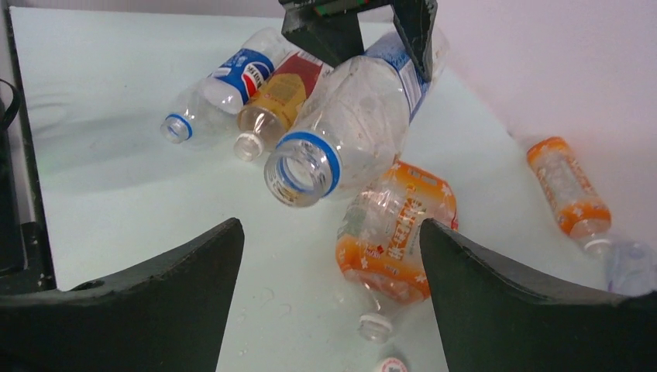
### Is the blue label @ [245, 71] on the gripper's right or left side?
left

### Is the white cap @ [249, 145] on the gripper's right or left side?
left

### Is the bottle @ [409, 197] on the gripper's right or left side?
right

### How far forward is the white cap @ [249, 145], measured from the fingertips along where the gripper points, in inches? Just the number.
7.2

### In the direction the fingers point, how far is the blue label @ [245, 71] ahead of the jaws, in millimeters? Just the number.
284

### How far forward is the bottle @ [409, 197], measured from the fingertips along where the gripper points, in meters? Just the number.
0.139

